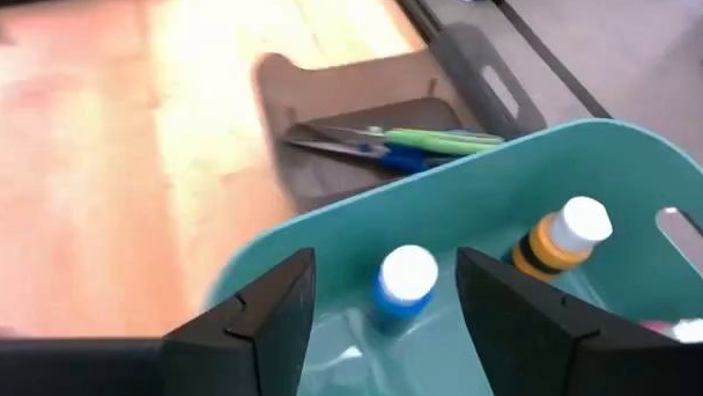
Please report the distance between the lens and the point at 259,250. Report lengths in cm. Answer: About 17.4 cm.
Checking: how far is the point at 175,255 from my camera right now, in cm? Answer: Maybe 28.8 cm.
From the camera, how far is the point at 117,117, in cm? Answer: Roughly 35.0 cm from the viewpoint.
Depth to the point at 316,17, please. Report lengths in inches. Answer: It's 17.0 in away.
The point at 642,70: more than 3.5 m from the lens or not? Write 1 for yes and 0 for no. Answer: 0
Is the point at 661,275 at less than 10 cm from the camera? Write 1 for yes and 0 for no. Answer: 0
